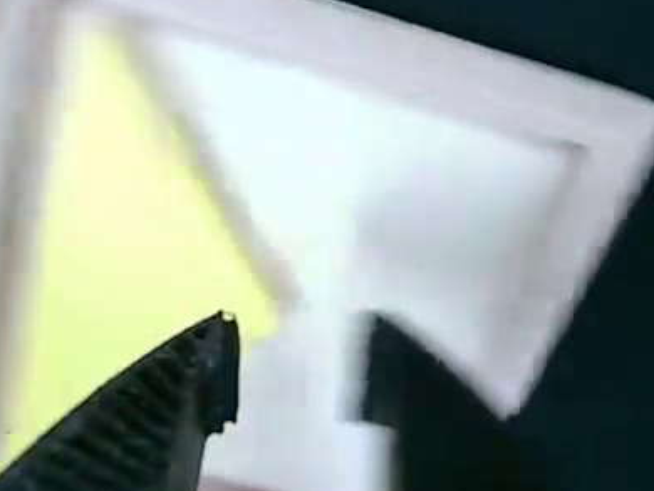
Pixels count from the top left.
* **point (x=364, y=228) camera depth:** 0.150 m.
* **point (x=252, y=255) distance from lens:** 0.151 m.
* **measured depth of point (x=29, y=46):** 0.135 m.
